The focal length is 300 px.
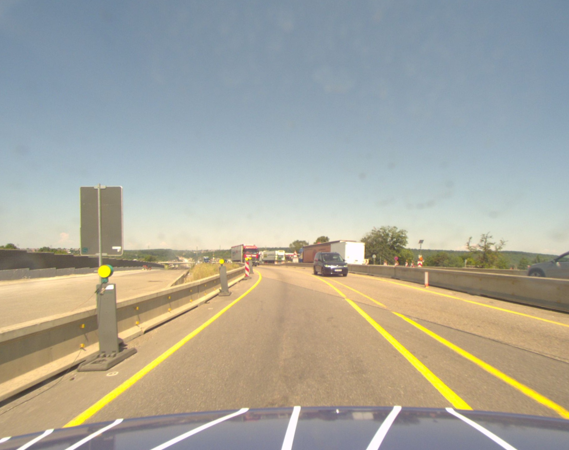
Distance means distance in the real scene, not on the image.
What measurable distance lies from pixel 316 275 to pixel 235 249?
41.6 meters

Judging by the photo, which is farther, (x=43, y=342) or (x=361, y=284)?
(x=361, y=284)

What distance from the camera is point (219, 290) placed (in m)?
12.9

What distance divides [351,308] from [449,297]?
4309 millimetres

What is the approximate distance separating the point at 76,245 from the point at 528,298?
12904 mm

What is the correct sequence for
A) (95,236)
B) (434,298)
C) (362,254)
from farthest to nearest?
(362,254) > (434,298) > (95,236)

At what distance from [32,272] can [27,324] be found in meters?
51.2

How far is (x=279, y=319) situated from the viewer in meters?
7.57

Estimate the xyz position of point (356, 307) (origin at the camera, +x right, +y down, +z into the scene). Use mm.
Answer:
(2179, 2468, 8500)

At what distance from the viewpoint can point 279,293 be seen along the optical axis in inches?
491

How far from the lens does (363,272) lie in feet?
76.2

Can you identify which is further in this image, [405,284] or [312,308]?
[405,284]

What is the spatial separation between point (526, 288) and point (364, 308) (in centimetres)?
452

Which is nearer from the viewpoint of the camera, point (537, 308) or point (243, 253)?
point (537, 308)

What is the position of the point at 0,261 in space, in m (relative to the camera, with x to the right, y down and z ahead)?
(-39.74, 5.32, 43.14)

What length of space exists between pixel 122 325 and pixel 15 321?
964cm

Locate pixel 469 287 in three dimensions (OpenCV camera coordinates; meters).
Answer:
(6.87, 2.30, 10.48)

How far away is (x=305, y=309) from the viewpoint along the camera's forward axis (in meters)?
8.62

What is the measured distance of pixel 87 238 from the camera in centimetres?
883

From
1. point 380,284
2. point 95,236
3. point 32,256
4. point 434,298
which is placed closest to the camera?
point 95,236

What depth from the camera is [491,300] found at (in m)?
9.35

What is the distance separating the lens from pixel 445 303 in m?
8.85

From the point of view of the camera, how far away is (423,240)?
103ft
